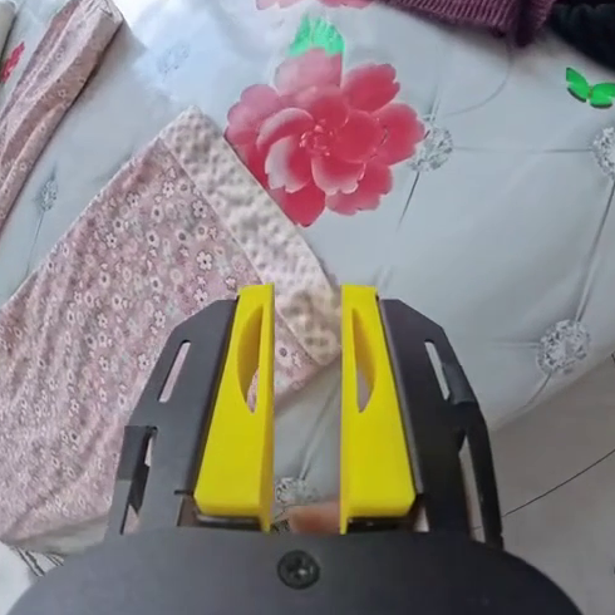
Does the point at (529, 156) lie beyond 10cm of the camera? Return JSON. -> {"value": true}
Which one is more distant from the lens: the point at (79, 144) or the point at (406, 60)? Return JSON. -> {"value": "point at (79, 144)"}
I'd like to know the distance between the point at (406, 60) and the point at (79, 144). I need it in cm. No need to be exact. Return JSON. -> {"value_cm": 33}
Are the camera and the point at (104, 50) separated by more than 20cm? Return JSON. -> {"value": true}
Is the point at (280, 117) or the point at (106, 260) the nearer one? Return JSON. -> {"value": "point at (280, 117)"}
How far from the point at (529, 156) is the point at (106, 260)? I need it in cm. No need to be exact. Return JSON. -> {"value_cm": 33}
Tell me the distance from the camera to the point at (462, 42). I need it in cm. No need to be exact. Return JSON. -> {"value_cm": 19}
